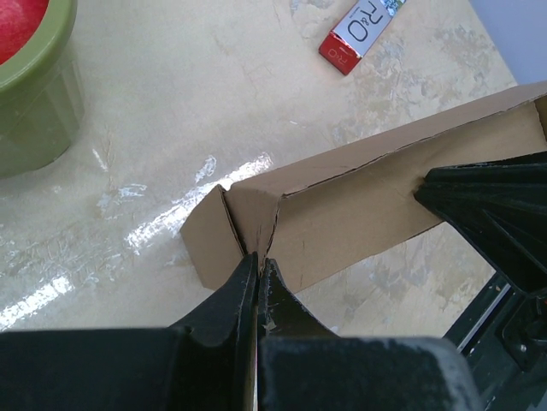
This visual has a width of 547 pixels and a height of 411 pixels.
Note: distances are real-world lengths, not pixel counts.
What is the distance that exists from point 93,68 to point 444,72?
471mm

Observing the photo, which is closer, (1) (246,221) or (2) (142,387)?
(2) (142,387)

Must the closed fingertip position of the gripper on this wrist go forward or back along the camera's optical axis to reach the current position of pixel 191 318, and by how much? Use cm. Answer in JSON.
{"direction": "back", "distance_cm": 6.8}

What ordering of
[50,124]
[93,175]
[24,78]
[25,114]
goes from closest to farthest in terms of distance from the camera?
1. [24,78]
2. [25,114]
3. [50,124]
4. [93,175]

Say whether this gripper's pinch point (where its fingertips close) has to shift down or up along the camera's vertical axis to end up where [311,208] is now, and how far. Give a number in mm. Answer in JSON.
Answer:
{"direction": "up", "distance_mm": 24}

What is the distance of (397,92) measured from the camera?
457mm

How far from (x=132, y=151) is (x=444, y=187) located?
0.273 metres

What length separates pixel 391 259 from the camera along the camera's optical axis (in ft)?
1.337

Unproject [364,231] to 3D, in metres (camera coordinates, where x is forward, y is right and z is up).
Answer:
(0.183, 0.047, -0.013)

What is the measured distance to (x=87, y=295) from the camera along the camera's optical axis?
285mm

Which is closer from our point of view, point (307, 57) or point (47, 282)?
point (47, 282)

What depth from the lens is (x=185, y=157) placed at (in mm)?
336

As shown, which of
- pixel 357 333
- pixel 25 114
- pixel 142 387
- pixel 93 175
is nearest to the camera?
pixel 142 387

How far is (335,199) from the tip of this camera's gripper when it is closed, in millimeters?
58

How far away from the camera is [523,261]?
0.177 metres

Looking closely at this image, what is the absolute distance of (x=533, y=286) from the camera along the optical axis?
17.5 cm

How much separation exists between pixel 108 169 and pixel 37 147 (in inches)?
3.00

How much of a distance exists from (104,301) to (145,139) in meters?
0.155

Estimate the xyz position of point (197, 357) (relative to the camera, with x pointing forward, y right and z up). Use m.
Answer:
(0.041, -0.010, -0.019)

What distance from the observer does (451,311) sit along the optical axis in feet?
1.404

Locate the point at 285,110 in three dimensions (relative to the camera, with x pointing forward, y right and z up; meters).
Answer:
(0.388, 0.007, 0.113)

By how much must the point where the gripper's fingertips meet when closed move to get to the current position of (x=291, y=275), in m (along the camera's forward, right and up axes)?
(0.016, 0.014, -0.009)

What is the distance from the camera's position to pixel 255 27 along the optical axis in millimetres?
392

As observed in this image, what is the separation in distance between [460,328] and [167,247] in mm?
380

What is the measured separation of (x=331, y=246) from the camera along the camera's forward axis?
0.573ft

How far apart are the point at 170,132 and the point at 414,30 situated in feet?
1.303
